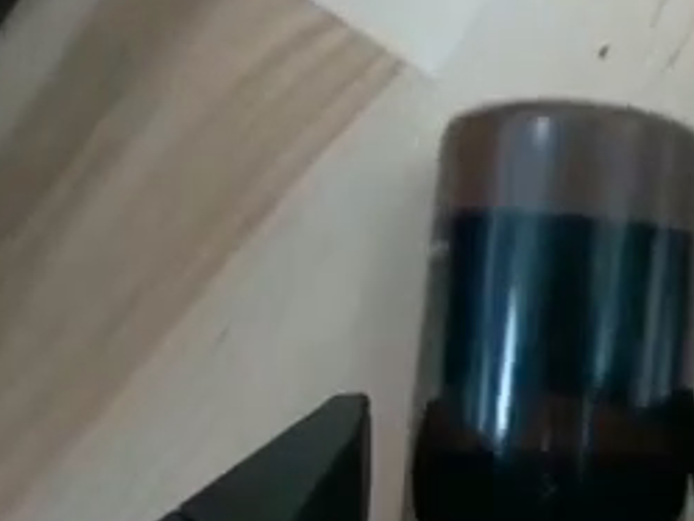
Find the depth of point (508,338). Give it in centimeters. 9.4 centimeters
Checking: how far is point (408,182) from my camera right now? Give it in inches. 5.0 inches
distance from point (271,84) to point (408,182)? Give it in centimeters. 2.3 centimeters
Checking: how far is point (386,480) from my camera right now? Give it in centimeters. 12.4 centimeters
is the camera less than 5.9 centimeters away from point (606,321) No
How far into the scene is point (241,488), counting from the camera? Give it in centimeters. 8.0 centimeters
